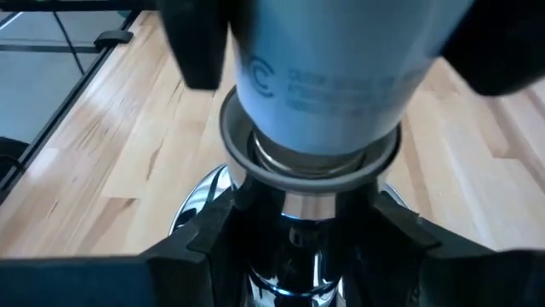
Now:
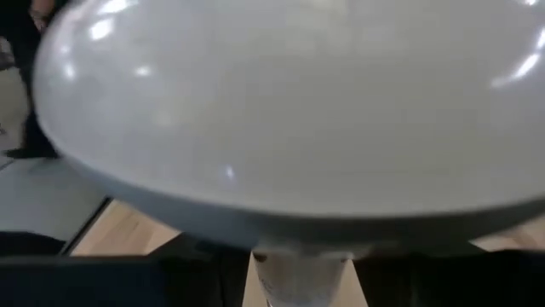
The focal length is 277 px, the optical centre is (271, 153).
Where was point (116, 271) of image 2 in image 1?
on the gripper
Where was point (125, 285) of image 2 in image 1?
on the gripper
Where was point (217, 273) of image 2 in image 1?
on the gripper
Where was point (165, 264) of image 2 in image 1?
on the gripper
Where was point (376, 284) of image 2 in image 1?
on the gripper
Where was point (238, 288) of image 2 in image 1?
on the gripper
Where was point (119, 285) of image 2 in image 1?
on the gripper
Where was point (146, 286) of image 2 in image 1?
on the gripper
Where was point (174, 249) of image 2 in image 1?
on the gripper
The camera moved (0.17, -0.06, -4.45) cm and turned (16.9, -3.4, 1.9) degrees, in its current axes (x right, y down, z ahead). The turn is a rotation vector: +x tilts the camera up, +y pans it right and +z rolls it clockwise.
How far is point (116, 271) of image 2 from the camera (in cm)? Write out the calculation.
In image 1: it moves with the camera, so can't triangulate
Depth by eye ~ 3.4 cm
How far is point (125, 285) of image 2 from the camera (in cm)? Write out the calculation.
In image 1: it moves with the camera, so can't triangulate
Depth by eye ~ 3.5 cm
